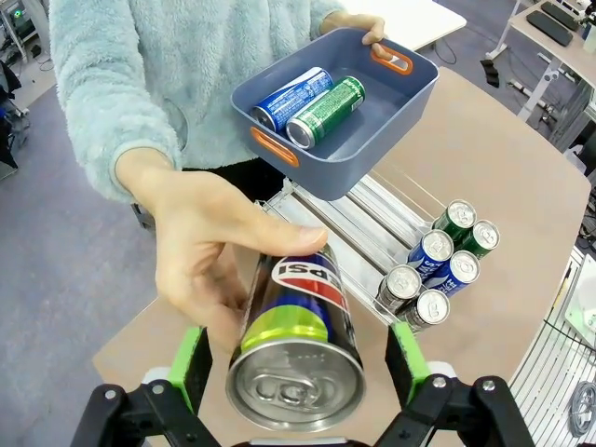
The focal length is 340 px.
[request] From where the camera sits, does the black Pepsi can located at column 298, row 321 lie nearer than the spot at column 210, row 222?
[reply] Yes.
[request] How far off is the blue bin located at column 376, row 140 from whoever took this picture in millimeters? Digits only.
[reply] 395
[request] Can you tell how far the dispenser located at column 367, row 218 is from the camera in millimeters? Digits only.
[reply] 647
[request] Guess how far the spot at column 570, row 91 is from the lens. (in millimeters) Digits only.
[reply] 2352
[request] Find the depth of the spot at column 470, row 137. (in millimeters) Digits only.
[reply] 759
